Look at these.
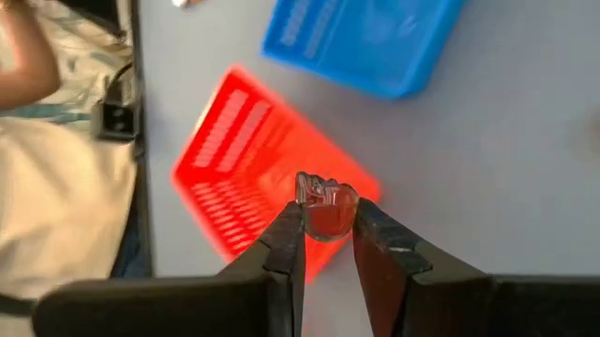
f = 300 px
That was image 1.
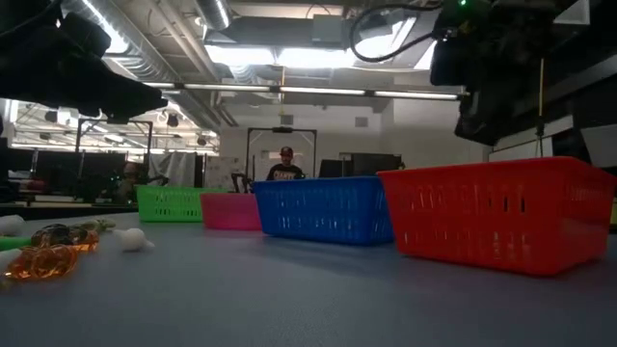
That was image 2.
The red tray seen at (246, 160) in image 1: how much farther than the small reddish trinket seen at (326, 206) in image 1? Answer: approx. 0.193 metres
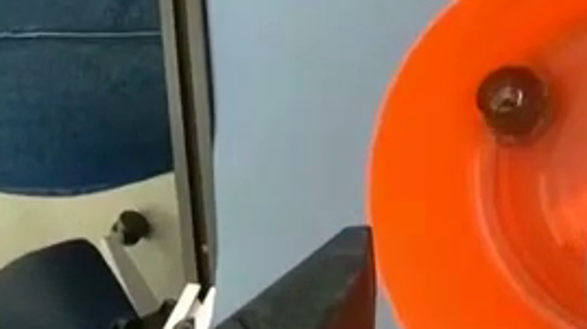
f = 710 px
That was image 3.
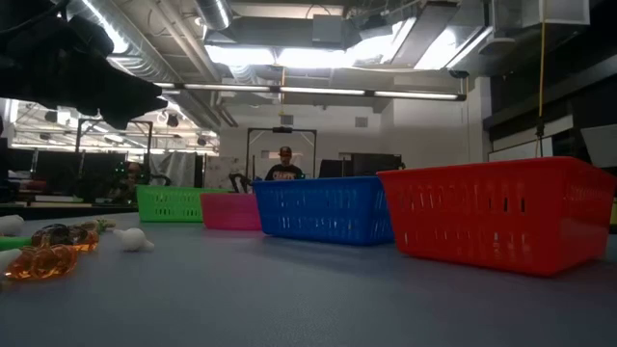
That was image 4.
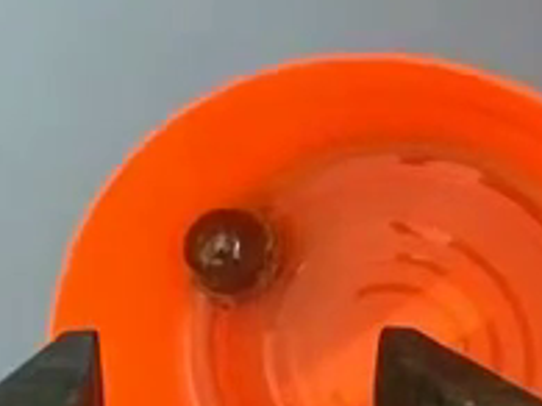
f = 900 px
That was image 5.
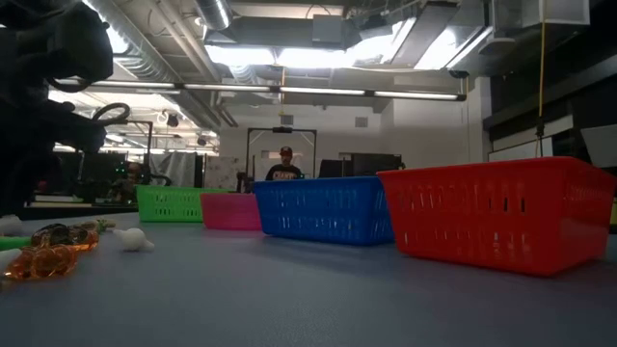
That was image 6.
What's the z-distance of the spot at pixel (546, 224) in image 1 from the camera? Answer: approx. 0.163 metres
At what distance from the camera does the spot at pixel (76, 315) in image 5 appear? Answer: approx. 0.172 metres
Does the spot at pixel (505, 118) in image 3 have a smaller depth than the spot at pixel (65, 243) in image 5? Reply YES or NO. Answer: YES
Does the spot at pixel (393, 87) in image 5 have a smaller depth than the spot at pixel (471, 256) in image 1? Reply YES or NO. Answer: YES
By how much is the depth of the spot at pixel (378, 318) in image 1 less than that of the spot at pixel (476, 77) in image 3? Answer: 0.094 metres
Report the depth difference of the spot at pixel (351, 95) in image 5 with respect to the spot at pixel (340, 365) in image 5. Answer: approx. -0.034 metres
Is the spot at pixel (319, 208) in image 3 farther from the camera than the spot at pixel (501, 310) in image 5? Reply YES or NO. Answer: YES
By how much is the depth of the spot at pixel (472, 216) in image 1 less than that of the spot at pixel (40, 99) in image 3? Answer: 0.312 metres
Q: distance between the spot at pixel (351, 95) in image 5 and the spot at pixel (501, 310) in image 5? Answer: approx. 0.056 metres
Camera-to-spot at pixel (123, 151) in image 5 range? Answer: approx. 0.212 metres
